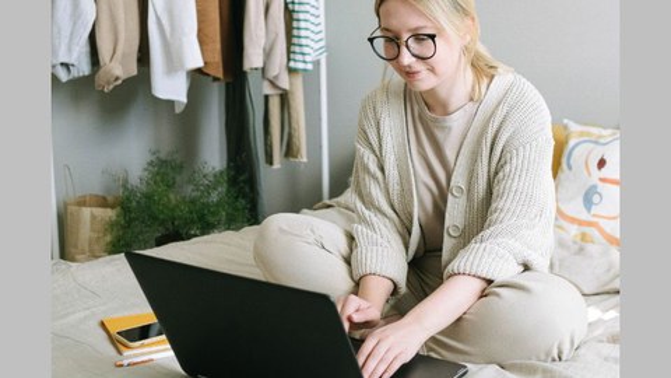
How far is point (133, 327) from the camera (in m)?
1.376
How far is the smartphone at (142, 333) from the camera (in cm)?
129.1
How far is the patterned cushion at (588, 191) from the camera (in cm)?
185.0
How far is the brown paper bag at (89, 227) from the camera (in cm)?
238.9
